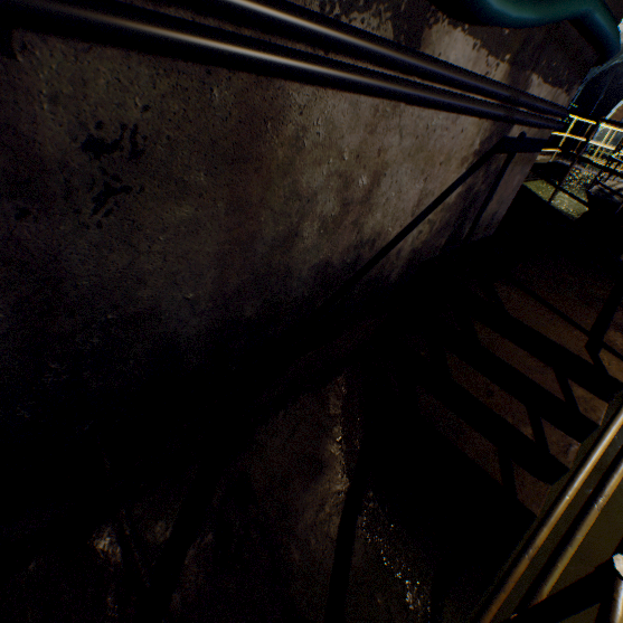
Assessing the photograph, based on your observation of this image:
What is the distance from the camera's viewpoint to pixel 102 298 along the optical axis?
1080 mm

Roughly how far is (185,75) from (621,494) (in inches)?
144

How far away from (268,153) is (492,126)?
174 cm

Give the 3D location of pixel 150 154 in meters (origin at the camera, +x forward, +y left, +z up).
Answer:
(0.93, 0.42, 0.41)

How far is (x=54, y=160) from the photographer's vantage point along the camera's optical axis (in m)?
0.80

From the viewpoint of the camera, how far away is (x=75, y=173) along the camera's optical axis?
2.76 ft

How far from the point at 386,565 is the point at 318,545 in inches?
14.1

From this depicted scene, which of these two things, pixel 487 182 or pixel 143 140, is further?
pixel 487 182

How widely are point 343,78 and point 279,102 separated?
21 centimetres

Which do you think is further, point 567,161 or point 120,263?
point 567,161

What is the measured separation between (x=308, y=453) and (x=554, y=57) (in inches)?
111

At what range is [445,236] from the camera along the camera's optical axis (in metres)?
2.72

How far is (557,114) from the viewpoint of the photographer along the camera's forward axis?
2601 mm

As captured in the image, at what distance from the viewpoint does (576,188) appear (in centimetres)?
1400

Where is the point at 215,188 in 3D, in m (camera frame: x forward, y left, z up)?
(1.11, 0.30, 0.39)

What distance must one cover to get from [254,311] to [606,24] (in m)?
2.67

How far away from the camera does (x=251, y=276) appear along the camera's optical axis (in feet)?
4.84

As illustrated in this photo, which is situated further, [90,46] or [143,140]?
[143,140]

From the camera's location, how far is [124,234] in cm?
101

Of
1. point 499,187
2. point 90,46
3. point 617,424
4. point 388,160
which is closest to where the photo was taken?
point 90,46

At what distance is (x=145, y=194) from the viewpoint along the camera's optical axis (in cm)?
98

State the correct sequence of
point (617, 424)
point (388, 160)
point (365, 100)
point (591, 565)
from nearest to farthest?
point (365, 100) → point (388, 160) → point (617, 424) → point (591, 565)

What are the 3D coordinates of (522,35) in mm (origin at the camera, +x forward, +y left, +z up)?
(1767, -1093, 1427)
